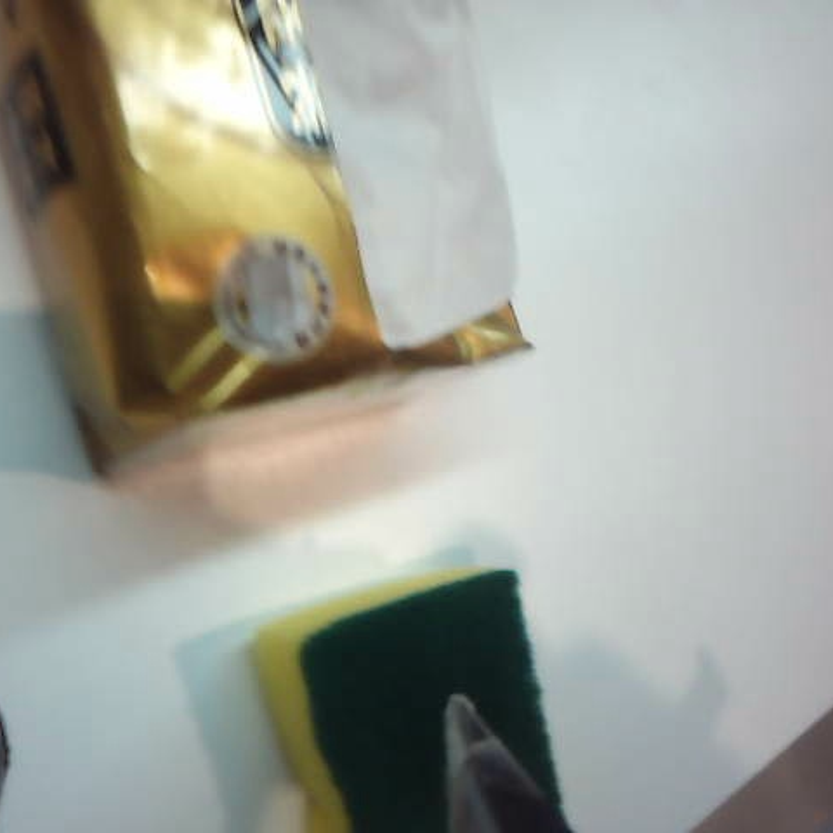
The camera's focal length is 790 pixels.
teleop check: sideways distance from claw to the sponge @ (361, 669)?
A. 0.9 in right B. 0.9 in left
A.
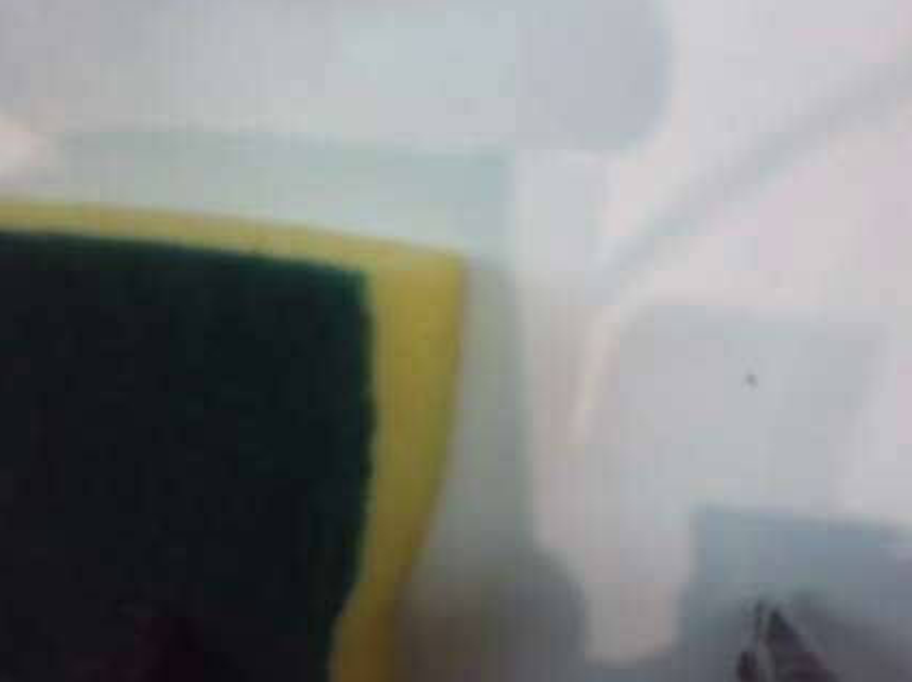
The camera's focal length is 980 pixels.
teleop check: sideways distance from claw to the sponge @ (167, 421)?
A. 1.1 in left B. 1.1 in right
A.
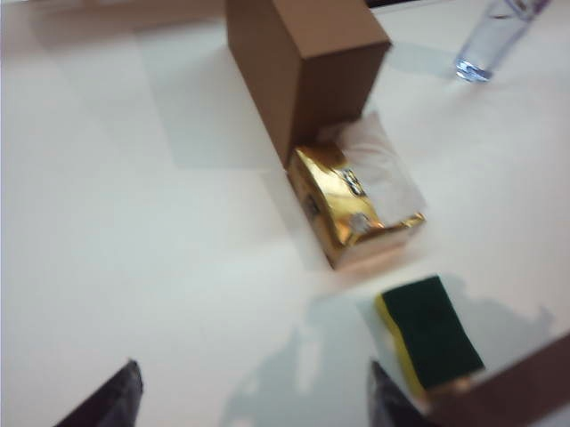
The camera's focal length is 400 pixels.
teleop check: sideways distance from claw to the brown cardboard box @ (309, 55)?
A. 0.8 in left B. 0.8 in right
B.
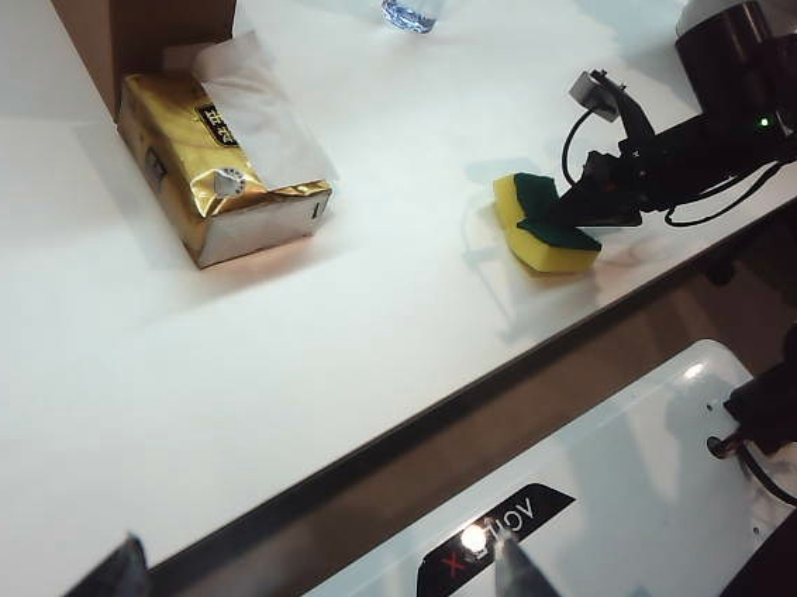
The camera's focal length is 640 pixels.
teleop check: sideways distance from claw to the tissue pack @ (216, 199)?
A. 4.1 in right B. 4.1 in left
B.
